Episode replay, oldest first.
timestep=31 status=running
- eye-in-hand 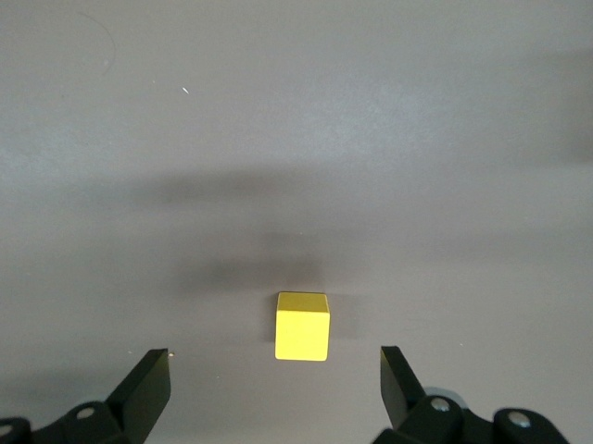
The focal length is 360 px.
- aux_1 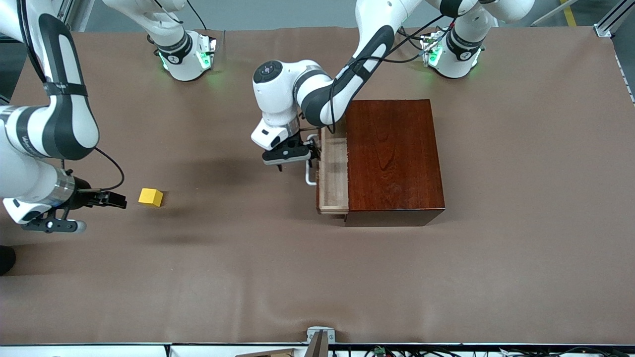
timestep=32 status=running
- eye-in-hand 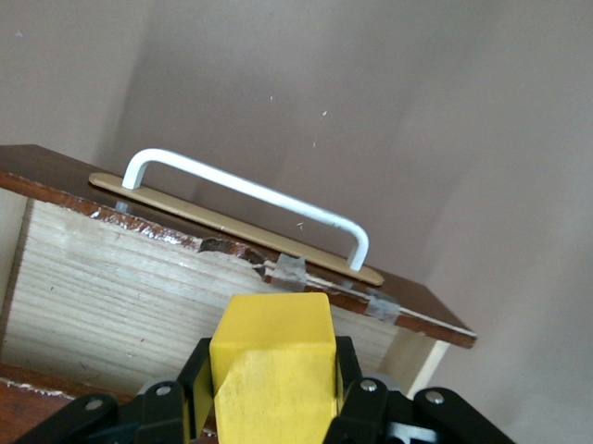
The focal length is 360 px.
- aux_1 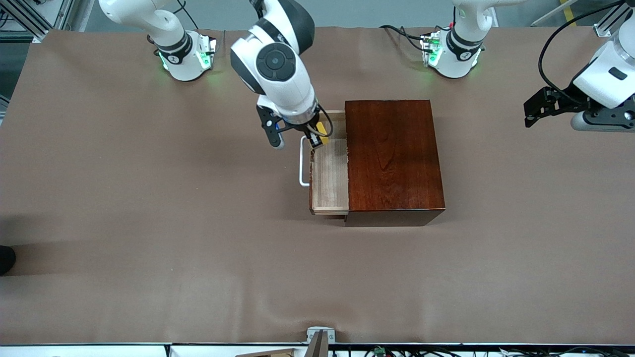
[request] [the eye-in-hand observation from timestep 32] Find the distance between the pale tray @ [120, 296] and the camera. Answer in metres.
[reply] Around 0.274 meters.
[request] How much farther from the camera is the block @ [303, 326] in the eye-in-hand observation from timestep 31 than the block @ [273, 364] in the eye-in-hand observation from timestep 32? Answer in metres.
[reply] 0.189 meters.
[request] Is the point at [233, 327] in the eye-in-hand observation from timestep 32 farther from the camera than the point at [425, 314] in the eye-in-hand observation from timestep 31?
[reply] No.
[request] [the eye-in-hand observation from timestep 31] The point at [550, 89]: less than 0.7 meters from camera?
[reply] Yes.
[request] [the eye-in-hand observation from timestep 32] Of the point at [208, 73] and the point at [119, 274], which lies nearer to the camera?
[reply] The point at [119, 274].
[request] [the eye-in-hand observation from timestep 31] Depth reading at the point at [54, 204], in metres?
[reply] Around 0.355 meters.
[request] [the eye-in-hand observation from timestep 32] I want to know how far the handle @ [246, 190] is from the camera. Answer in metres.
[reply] Around 0.233 meters.
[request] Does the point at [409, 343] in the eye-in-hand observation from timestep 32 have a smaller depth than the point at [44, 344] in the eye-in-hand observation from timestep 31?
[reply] Yes.
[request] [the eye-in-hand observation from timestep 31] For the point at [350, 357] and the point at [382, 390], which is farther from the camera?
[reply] The point at [350, 357].
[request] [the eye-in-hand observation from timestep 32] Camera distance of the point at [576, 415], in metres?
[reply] Around 0.504 meters.
